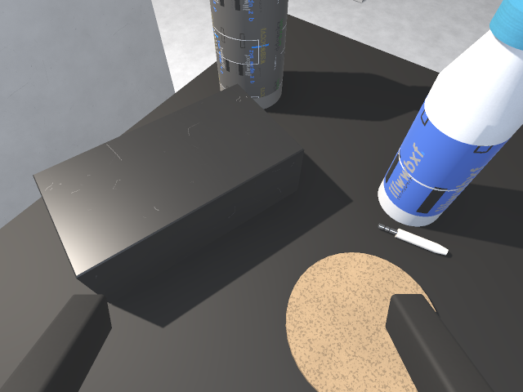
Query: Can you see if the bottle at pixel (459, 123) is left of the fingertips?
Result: Nope
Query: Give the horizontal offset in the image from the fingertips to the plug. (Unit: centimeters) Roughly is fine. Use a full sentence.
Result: The side-to-side move that centers the gripper on the plug is 12 centimetres to the right.
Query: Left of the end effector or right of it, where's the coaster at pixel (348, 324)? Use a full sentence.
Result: To line up with the coaster, the gripper must shift right.
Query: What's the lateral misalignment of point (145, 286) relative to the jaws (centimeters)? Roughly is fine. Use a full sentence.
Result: The off-center distance of point (145, 286) from the gripper centerline is 7 centimetres to the left.
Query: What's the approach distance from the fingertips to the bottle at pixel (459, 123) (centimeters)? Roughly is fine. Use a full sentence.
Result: The gripper's remaining advance to be level with the bottle at pixel (459, 123) is 7 centimetres.
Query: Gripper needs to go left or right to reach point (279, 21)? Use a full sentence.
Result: For alignment with point (279, 21), the direction of travel is right.
